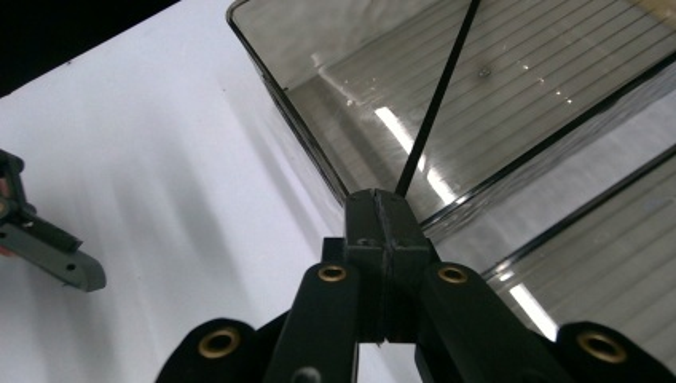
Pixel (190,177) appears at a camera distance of 24.2 cm.
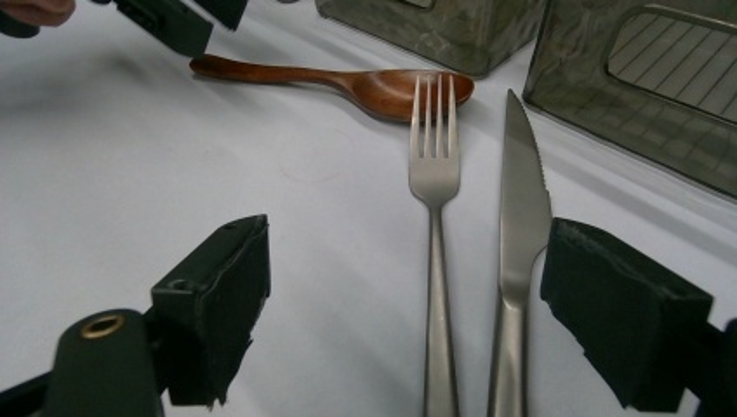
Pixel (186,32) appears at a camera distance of 18.2 cm.
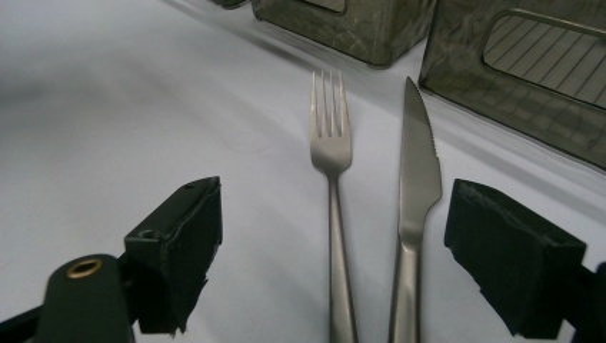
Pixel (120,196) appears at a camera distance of 17.6 cm.
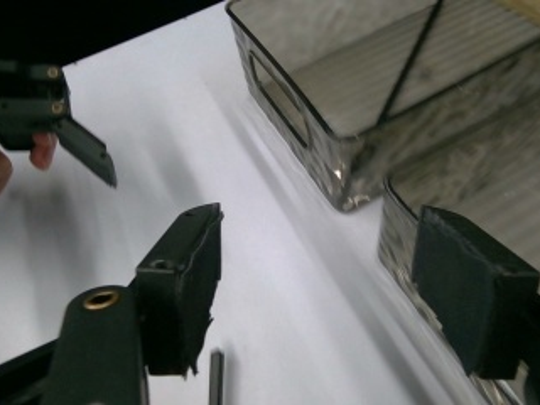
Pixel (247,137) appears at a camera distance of 29.3 cm.
